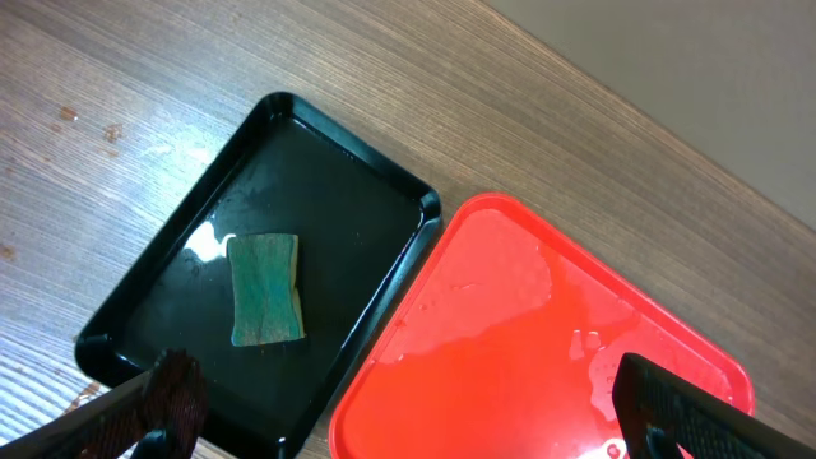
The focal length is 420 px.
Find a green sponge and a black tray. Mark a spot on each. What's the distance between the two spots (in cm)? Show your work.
Green sponge: at (262, 254), depth: about 34.5 cm
Black tray: at (298, 180), depth: about 38.6 cm
Offset across the image: about 6.9 cm
Depth offset = 38.6 - 34.5 = 4.1 cm
Straight-line distance = sqrt(offset across the image^2 + depth offset^2) = sqrt(6.9^2 + 4.1^2) = 8.0 cm
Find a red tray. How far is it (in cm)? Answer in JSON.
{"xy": [482, 383], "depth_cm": 40.4}
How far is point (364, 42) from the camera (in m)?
0.422
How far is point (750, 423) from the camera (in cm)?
6.5
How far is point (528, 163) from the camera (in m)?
0.448
